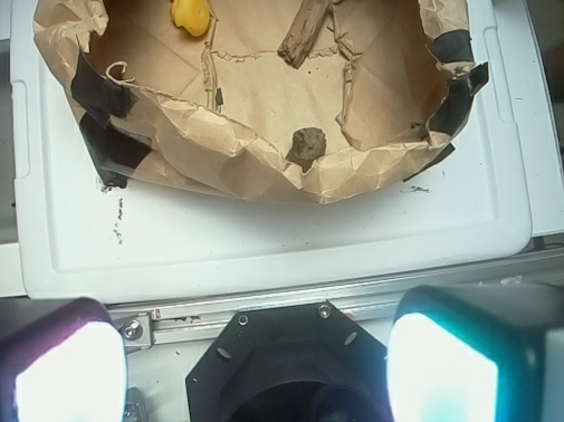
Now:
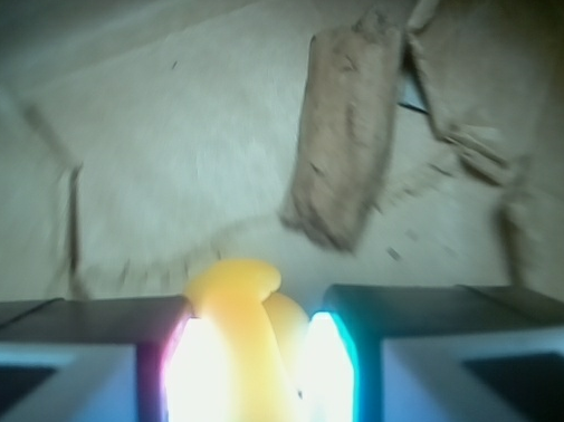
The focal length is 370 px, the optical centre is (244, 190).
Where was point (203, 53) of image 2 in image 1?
out of view
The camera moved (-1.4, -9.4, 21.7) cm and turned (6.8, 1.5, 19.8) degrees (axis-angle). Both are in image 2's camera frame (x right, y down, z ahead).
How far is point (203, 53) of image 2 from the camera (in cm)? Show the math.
Same point in image 1: out of view, so can't triangulate
Depth by eye ~ 10.9 cm
